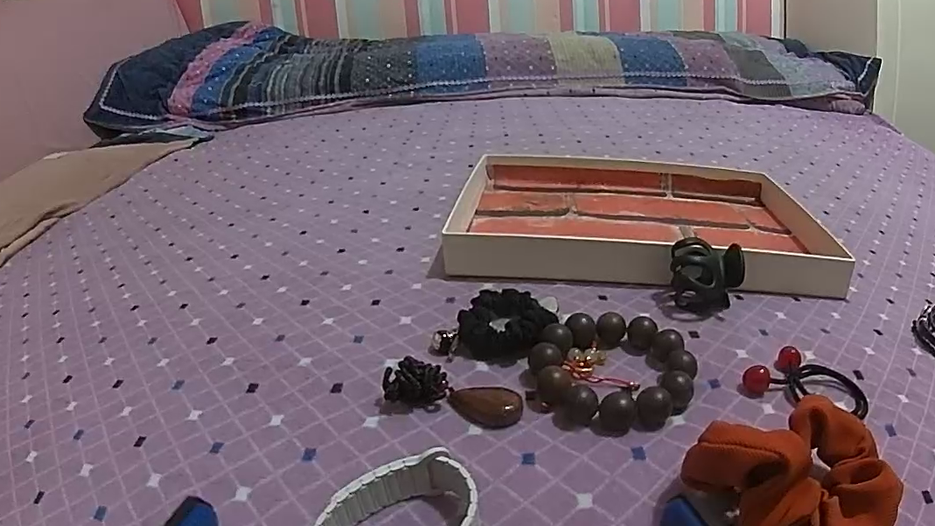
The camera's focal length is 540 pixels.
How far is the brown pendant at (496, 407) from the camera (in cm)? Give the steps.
Actual span ≈ 3.8 cm
Endpoints: (451, 407), (523, 407)
Span in pixels = 523 − 451 = 72 px
Distance from the camera = focal length × actual span / span in pixels = 540 × 3.8 / 72 = 28.5 cm
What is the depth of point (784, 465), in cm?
15.9
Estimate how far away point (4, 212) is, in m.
0.711
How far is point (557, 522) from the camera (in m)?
0.214
